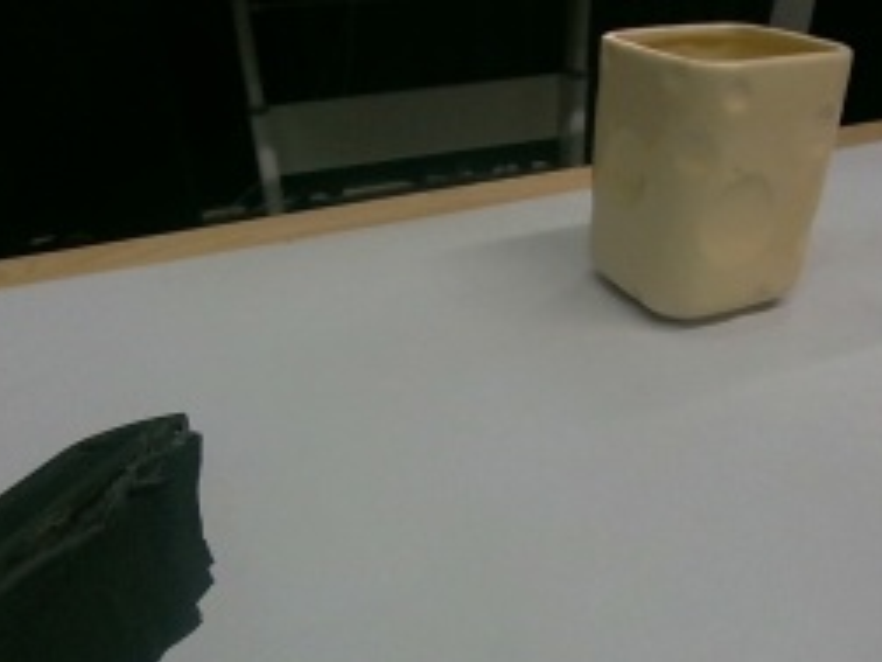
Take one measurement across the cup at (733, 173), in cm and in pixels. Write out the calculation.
Physical size ≈ 10.0 cm
Edge pixels: (591, 163), (825, 180)
Size in pixels = √((825 − 591)² + (180 − 163)²) = 235 px
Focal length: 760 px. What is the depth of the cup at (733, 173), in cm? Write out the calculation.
Depth = focal length × physical size ÷ size in pixels = 760 × 10.0 ÷ 235 = 32.3 cm
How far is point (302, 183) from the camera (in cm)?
174.8
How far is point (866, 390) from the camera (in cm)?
30.2
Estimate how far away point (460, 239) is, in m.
0.430
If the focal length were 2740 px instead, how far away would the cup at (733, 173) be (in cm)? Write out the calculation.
Depth = focal length × physical size ÷ size in pixels = 2740 × 10.0 ÷ 235 = 116.6 cm
